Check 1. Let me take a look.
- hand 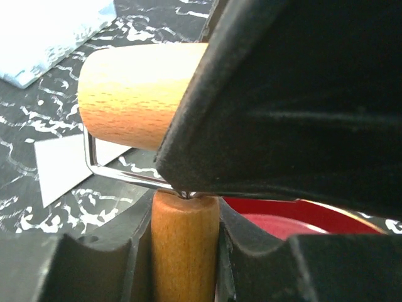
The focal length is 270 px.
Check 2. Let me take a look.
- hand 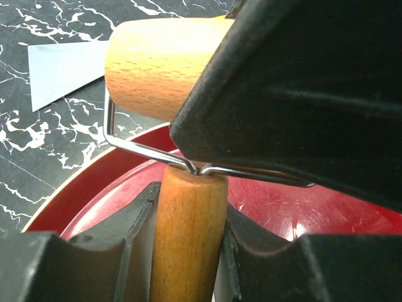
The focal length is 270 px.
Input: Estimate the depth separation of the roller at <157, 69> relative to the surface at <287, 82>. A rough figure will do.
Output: In this image, the roller at <157, 69> is behind the surface at <287, 82> by roughly 2 cm.
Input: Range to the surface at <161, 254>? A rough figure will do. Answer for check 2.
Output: The estimated depth of the surface at <161, 254> from the camera is 9 cm.
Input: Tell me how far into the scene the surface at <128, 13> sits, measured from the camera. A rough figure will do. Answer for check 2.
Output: The range from the camera to the surface at <128, 13> is 29 cm.
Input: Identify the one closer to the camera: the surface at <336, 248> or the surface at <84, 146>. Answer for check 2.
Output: The surface at <336, 248> and the surface at <84, 146> differ in depth, and the closer of them is the surface at <336, 248>.
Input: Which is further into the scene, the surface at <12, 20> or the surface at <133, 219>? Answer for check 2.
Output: As for the surface at <12, 20> and the surface at <133, 219>, the farther away is the surface at <12, 20>.
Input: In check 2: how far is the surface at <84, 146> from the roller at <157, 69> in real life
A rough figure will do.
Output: The real-world distance between the roller at <157, 69> and the surface at <84, 146> is approximately 17 cm.
